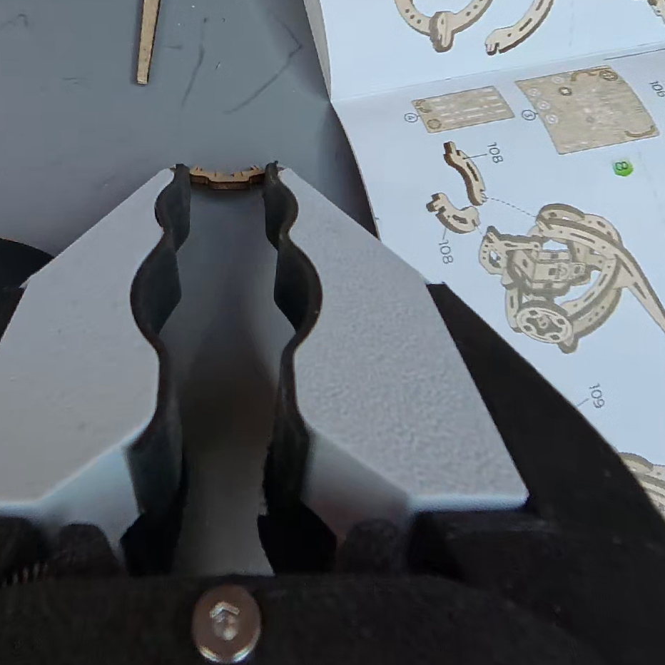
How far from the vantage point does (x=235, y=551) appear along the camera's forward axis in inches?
5.61

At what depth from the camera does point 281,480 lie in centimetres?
14.4

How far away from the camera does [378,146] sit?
14.7 cm

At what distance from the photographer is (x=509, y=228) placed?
0.491ft

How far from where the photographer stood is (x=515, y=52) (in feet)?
0.527

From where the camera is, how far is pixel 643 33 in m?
0.168

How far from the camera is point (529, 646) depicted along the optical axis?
0.058 metres

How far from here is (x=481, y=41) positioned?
0.156 meters
